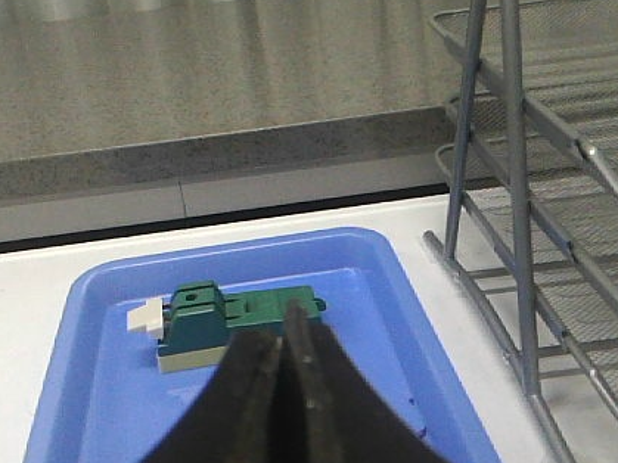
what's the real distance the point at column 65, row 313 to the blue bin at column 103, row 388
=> Around 7.4 cm.
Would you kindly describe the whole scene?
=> A blue container sits on a pale surface, holding a green and white object. A grey metal rack with mesh shelves stands on the right, and a speckled grey-beige panel runs across the back. A dark, blurry shape covers part of the view at the bottom centre.
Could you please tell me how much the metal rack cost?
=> I'm sorry, but the photo can't show what the rack cost.
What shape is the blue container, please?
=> Rectangular with rounded corners.
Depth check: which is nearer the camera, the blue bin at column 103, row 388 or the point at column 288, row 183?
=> The blue bin at column 103, row 388.
